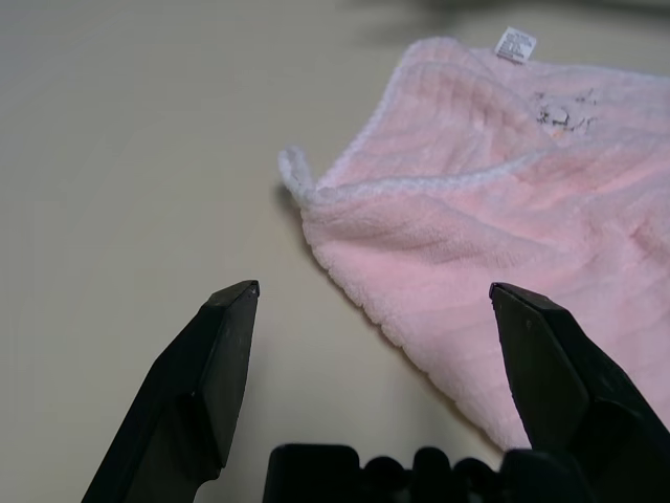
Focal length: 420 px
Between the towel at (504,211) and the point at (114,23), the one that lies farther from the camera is the point at (114,23).
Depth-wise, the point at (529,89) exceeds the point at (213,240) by 69 millimetres.
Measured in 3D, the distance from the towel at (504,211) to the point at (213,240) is 165 millimetres.
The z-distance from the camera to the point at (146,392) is 77 millimetres.
